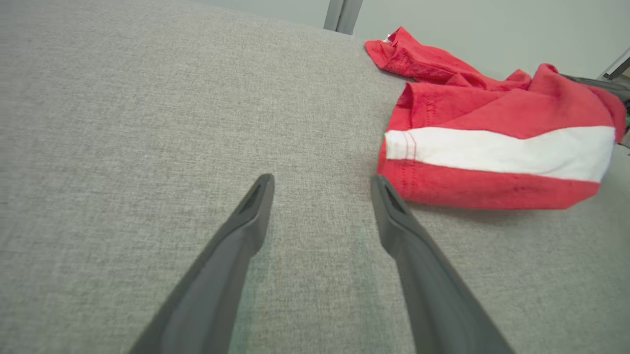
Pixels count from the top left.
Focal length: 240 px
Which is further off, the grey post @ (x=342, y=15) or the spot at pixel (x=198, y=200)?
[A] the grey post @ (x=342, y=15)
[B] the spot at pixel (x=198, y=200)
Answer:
A
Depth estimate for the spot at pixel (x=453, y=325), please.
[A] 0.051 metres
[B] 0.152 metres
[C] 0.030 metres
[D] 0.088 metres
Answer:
A
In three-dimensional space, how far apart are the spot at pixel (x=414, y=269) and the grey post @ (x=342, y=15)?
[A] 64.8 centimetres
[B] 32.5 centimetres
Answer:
A
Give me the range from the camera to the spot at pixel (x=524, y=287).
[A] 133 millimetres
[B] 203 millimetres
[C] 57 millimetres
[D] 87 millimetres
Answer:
A
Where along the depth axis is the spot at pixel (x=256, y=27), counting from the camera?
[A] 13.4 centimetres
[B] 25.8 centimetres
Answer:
B
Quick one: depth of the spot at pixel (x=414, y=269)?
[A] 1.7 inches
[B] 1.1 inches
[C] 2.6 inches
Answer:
C
